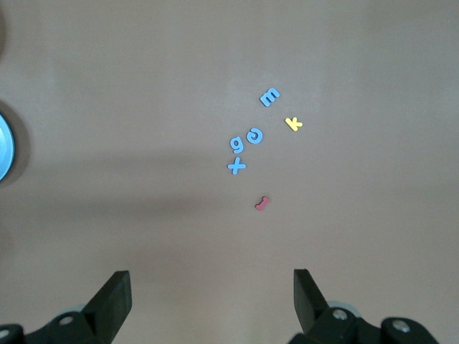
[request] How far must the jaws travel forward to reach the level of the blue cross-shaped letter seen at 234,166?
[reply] 0.432 meters.
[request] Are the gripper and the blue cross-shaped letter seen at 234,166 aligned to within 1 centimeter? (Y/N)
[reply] N.
